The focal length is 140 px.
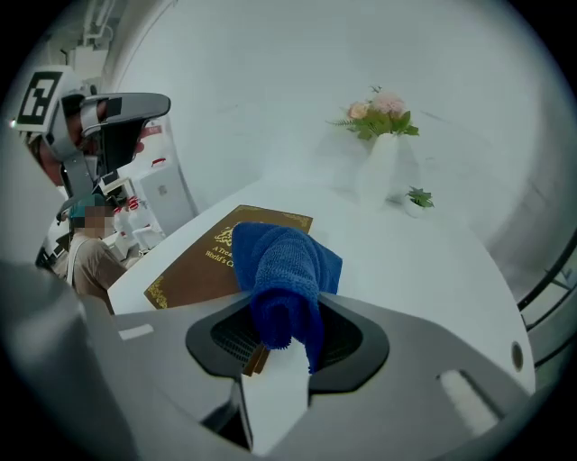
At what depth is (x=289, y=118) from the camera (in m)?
0.391

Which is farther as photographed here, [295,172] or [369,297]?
[295,172]

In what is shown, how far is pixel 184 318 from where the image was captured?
54mm

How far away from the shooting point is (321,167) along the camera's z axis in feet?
1.485

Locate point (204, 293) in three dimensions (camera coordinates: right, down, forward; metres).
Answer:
(-0.091, 0.071, 0.122)

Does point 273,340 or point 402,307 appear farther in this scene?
point 402,307

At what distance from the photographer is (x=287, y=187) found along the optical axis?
1.524 ft

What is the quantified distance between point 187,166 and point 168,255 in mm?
781

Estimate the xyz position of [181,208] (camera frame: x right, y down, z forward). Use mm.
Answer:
(-776, -135, 824)

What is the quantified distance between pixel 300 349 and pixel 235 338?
9.7cm

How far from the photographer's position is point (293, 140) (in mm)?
432

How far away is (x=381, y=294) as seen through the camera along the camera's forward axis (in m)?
0.167

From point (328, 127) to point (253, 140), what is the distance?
292 millimetres

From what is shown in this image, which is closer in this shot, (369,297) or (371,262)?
(369,297)

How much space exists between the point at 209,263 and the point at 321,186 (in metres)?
0.437

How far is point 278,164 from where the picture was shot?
1.659 ft

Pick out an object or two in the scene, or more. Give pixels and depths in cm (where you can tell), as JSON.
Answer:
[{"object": "tiny potted plant", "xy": [416, 199]}, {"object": "cloth", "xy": [281, 259], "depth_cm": 9.7}, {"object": "book", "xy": [206, 261], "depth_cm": 15.6}]

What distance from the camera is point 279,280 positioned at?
8.3cm
